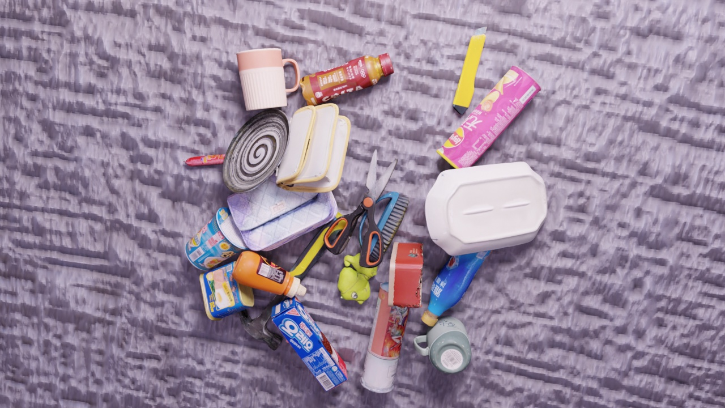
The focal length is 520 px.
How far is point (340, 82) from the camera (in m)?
0.952
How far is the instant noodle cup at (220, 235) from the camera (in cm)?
104.3
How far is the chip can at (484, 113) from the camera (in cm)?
97.0
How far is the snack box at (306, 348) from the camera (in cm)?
106.1
